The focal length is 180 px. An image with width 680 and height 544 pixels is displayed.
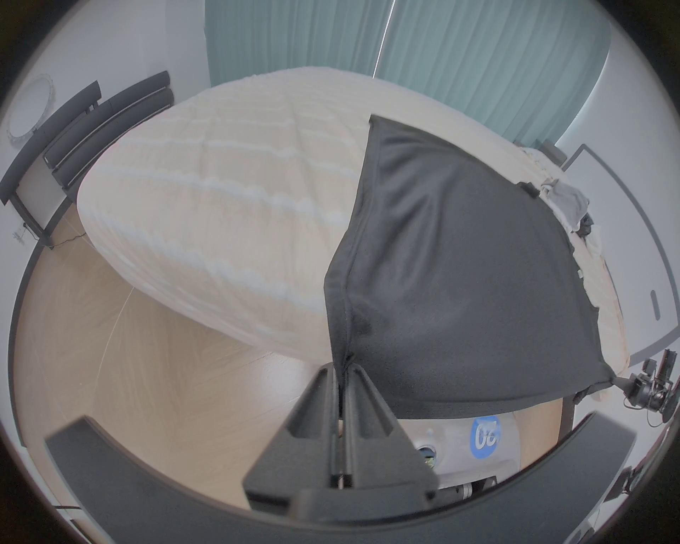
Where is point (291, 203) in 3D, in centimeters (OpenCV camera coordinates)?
(-4.2, -6.1, 15.5)

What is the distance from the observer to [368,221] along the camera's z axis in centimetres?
15.4

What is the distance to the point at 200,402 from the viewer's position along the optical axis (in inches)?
14.37

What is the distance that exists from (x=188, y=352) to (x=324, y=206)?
58.1 centimetres

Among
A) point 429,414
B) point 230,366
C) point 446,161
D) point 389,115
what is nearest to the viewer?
point 429,414

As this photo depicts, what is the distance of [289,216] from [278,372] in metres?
0.476

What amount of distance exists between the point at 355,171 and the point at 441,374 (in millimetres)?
220

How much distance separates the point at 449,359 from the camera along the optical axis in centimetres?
13.2

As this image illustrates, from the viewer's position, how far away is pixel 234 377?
0.421m

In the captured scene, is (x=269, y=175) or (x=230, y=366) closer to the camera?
(x=269, y=175)

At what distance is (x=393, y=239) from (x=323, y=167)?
0.115 meters

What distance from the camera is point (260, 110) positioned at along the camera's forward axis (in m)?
0.253

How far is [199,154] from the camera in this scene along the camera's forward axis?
0.556 feet

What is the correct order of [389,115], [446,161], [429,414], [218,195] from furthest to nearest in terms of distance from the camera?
1. [389,115]
2. [446,161]
3. [218,195]
4. [429,414]

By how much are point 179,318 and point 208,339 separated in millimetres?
130

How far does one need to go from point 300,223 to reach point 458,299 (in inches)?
6.10

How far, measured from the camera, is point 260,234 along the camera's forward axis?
0.455 feet

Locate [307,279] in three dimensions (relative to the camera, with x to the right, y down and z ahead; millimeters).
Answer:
(-22, 5, 133)

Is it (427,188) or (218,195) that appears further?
(427,188)

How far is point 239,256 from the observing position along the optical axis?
13.3cm

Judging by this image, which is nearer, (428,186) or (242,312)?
(242,312)

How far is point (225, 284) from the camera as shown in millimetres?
138

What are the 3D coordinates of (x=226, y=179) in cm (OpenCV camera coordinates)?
(-11.3, -9.3, 15.7)
